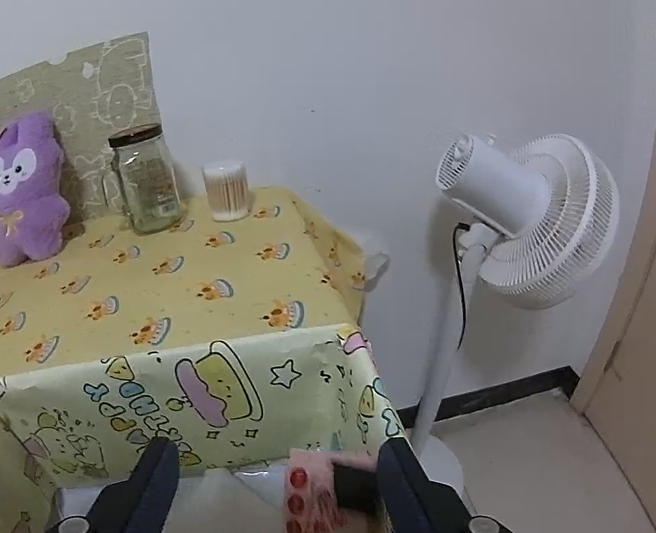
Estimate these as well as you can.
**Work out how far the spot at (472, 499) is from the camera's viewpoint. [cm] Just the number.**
88.1

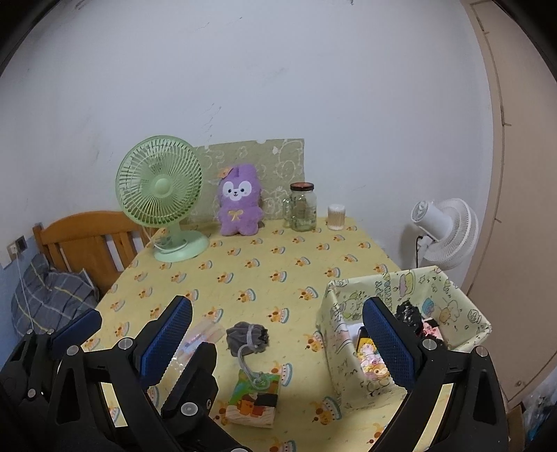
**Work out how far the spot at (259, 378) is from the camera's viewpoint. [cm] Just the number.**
21.3

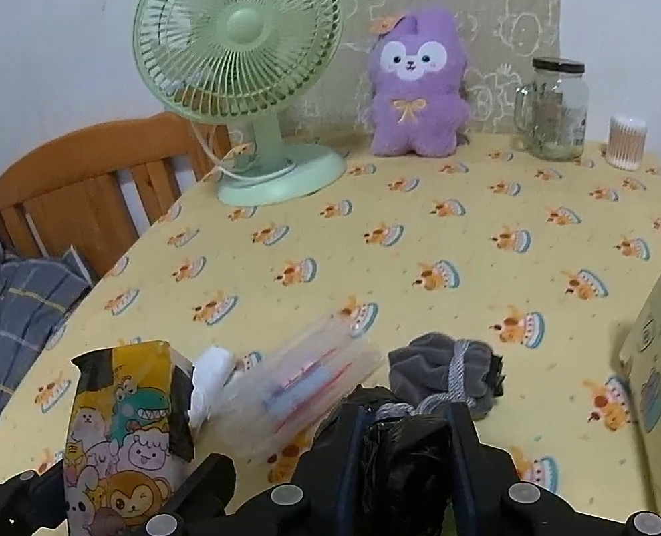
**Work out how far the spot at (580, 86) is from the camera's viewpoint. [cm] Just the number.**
42.5

